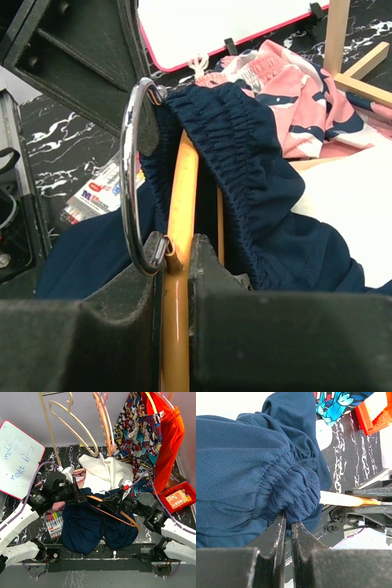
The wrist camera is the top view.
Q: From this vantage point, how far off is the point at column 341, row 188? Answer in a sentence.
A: Measured from the camera, the point at column 341, row 188 is 13.1 in away.
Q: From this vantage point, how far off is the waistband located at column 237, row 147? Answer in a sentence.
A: Measured from the camera, the waistband located at column 237, row 147 is 7.4 in away.
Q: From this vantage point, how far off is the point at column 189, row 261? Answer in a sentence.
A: Measured from the camera, the point at column 189, row 261 is 4.3 in away.
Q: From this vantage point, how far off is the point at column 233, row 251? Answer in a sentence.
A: Measured from the camera, the point at column 233, row 251 is 7.4 in away.
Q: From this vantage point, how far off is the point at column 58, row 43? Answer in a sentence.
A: Measured from the camera, the point at column 58, row 43 is 6.5 in away.
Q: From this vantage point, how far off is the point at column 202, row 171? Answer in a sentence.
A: Measured from the camera, the point at column 202, row 171 is 7.7 in away.
